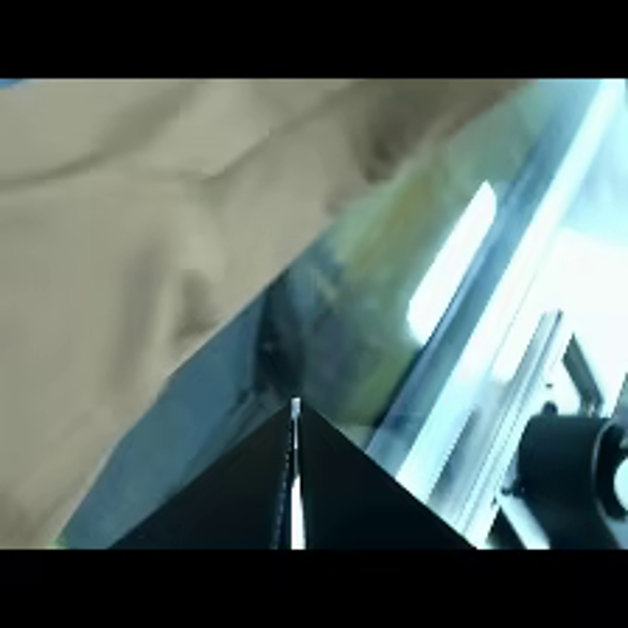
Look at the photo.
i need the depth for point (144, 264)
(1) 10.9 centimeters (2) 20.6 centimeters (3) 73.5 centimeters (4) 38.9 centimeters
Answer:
(4) 38.9 centimeters
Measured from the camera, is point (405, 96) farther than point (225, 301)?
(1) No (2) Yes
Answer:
(2) Yes
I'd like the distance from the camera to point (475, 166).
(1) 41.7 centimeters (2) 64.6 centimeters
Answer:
(2) 64.6 centimeters
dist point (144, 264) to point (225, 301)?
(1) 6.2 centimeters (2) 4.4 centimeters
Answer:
(1) 6.2 centimeters
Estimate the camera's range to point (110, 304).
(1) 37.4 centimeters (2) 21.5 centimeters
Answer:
(1) 37.4 centimeters
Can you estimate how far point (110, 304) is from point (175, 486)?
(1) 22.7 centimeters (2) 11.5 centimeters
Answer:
(2) 11.5 centimeters
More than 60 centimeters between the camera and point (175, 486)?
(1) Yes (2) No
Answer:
(2) No
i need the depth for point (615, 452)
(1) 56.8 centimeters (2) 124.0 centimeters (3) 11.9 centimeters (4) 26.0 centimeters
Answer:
(1) 56.8 centimeters
